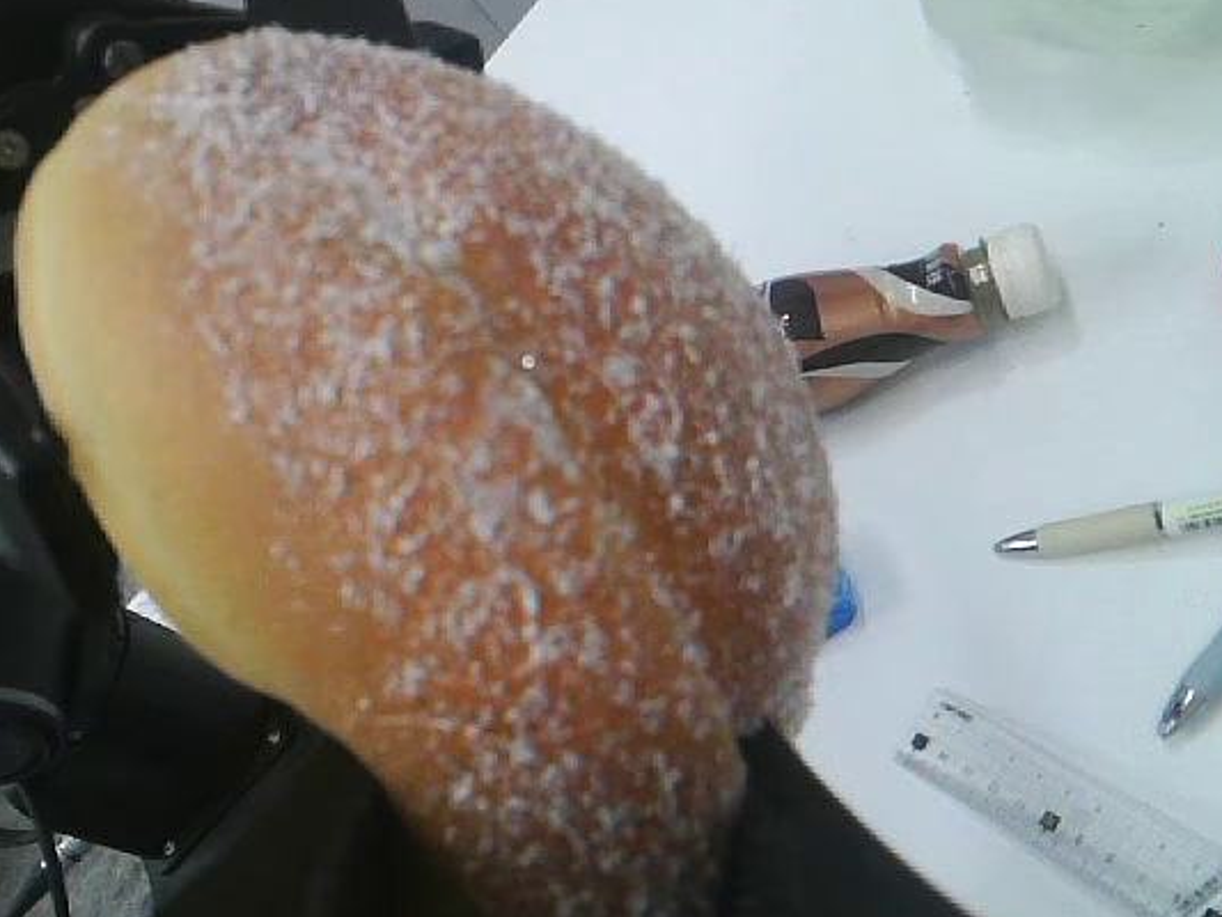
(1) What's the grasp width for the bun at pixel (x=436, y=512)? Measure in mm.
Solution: 79
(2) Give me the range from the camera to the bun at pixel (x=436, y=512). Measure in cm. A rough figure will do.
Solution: 8
